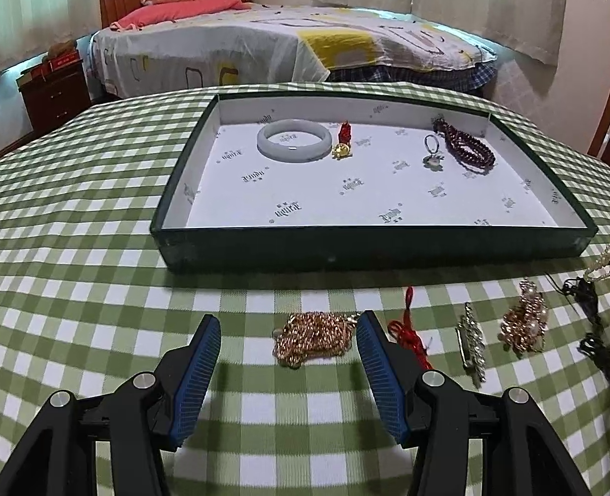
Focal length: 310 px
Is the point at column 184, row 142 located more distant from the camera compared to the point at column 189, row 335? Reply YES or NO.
YES

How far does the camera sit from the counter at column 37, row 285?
0.15 meters

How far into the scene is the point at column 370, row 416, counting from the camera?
0.12 meters

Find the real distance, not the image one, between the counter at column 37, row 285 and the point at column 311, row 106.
0.30 meters

